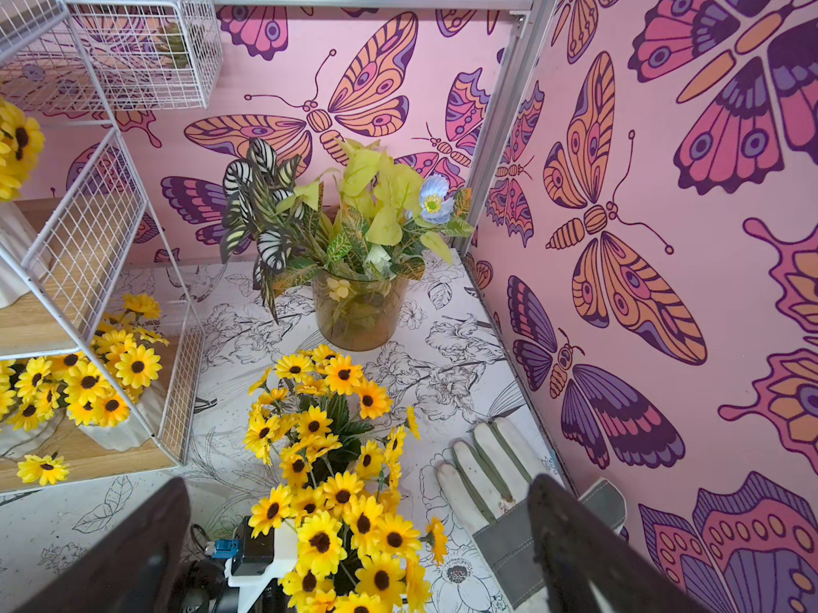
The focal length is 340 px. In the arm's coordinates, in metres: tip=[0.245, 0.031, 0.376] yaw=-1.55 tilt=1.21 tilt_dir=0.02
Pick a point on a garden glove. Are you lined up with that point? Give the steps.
Garden glove: pixel (502, 477)
Going straight down, the gripper lands at: (359, 586)
Error right in the picture ≈ 0.184 m
Error up in the picture ≈ 0.118 m
Picture right, in the arm's axes = (cos(yaw), sin(yaw)) = (cos(-1.55), sin(-1.55)) = (0.021, -1.000)
Picture up, in the arm's axes = (-sin(yaw), cos(yaw)) = (1.000, 0.021)
Move = error right · picture right + error up · picture up = 0.184 · (0.021, -1.000) + 0.118 · (1.000, 0.021) = (0.122, -0.182) m
New position = tip + move = (0.245, 0.031) + (0.122, -0.182) = (0.367, -0.151) m
Distance to move = √(0.122² + (-0.182)²) = 0.219 m
Lined up (within 0.02 m)? 0.219 ≥ 0.02, so no
